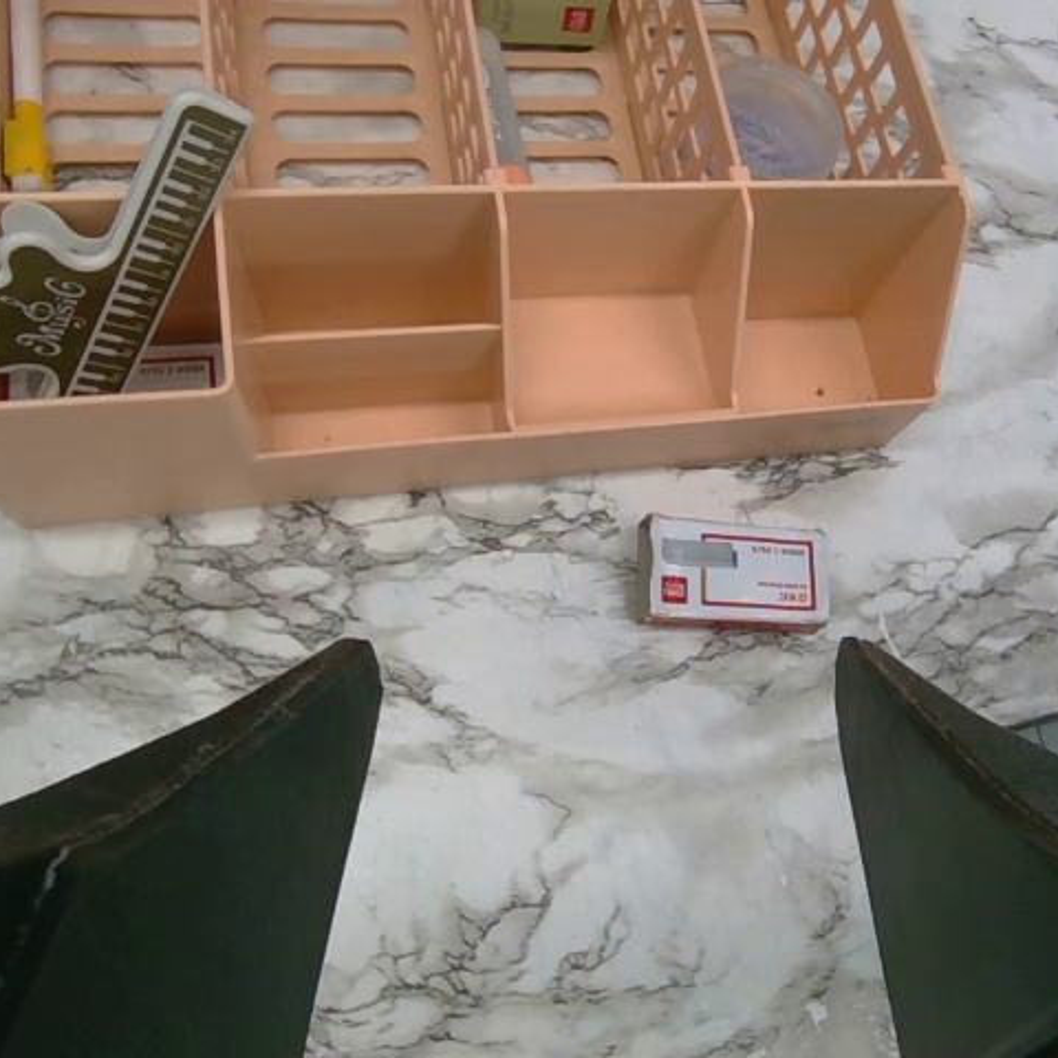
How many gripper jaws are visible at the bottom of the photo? Two
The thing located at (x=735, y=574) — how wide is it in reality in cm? about 3.6 cm
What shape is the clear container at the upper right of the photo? Round
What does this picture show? A gripper's dark jaws are open over a marble-patterned surface, with a small red-and-white box in front of a peach-coloured organizer holding a few stationery items.
